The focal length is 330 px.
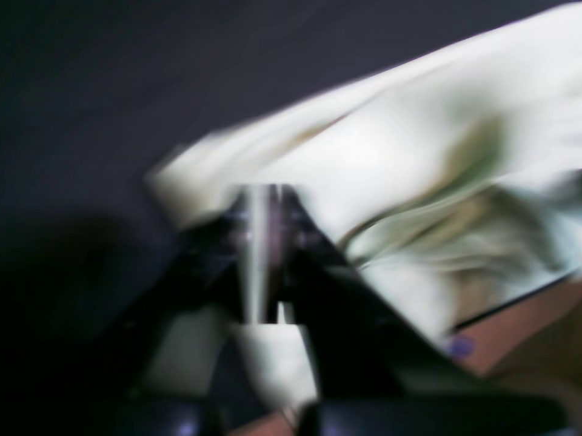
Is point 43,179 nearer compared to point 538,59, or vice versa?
point 43,179

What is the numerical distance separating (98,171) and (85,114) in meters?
0.03

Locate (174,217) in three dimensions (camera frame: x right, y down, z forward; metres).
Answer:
(-0.069, 0.000, 0.190)

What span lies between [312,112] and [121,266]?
146mm

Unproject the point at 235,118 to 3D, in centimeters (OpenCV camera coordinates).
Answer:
(-3.2, -5.7, 18.8)

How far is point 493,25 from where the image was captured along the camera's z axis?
0.740 feet

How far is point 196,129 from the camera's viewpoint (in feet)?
0.60

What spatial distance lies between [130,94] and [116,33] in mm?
30

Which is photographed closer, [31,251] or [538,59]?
[31,251]

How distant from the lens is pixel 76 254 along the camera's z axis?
0.587 ft

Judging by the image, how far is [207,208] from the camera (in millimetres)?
191

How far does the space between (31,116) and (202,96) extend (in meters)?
0.09

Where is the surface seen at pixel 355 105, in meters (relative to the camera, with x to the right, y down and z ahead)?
(0.039, -0.068, 0.205)

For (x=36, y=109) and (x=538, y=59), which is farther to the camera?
(x=538, y=59)

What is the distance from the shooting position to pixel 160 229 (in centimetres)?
19.0

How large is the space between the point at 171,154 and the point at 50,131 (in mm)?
63

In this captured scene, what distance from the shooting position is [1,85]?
15.3 centimetres

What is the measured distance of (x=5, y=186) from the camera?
162 mm

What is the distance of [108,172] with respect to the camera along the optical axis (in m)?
0.17

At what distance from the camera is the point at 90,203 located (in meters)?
0.18

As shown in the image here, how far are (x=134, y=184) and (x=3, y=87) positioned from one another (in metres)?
0.08
